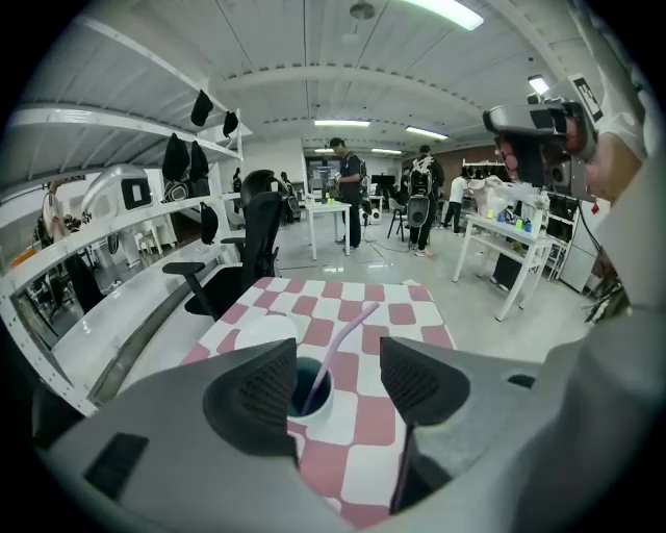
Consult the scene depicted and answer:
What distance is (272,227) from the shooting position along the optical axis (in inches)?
38.07

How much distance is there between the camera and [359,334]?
35.0 centimetres

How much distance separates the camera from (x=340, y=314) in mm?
416

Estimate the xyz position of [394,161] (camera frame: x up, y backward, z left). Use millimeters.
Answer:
(3669, -4885, -2188)

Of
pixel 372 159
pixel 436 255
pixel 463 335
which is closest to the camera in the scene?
pixel 463 335

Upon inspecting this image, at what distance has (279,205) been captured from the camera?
947 mm

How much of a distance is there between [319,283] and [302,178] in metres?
4.682

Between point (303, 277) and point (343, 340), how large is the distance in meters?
1.561

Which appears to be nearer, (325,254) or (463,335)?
(463,335)

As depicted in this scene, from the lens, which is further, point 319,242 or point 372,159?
point 372,159

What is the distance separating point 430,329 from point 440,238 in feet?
11.382

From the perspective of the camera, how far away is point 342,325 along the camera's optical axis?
381 millimetres

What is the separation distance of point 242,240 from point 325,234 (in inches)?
93.79

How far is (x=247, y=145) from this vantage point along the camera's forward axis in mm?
3582

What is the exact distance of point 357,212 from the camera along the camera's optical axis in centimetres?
229.1

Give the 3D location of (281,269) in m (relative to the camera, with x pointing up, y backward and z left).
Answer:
(-0.079, -2.051, 0.712)

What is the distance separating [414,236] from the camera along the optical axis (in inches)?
101.85

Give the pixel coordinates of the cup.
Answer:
(313,395)
